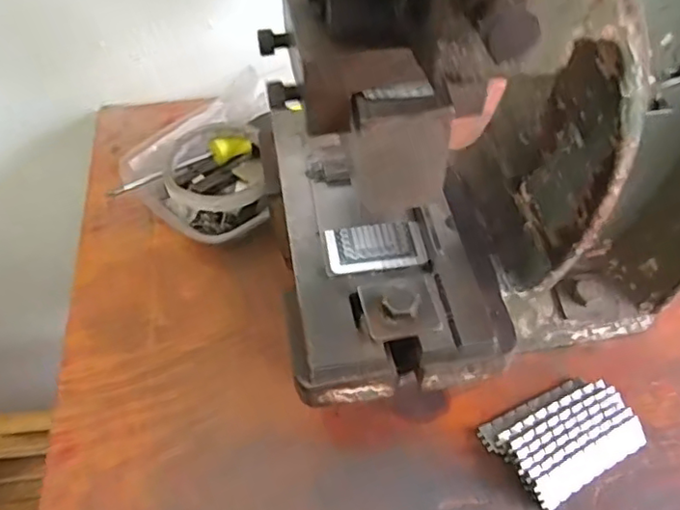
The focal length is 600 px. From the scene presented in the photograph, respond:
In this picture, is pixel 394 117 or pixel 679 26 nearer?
pixel 394 117

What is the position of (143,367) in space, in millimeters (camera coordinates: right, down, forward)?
(-141, 83, 423)

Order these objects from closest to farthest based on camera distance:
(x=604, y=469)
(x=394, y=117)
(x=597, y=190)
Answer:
(x=394, y=117)
(x=597, y=190)
(x=604, y=469)

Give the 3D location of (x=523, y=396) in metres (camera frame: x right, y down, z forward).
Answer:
(0.126, 0.099, 0.399)

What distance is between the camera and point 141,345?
0.44 meters

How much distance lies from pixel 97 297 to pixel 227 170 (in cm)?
15.4

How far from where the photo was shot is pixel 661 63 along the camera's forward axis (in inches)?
13.31

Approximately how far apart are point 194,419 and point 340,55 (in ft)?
0.82

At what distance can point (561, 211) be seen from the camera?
13.80 inches

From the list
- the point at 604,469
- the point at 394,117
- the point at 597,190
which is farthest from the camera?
the point at 604,469

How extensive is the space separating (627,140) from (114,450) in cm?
34.6

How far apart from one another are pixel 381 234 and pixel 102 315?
231mm

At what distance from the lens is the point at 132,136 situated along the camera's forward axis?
600 millimetres

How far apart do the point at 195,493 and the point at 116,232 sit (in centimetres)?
24.9

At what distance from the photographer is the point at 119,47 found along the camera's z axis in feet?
1.99

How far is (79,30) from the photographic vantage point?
0.59 metres

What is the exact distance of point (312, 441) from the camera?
1.250 feet

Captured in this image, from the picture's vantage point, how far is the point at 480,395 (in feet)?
1.31

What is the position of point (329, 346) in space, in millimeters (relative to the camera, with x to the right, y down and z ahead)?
(-6, 51, 318)

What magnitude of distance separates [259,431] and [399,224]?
163mm

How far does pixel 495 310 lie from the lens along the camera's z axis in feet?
1.14

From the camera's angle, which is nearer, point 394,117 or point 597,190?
point 394,117

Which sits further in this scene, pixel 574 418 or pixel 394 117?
pixel 574 418
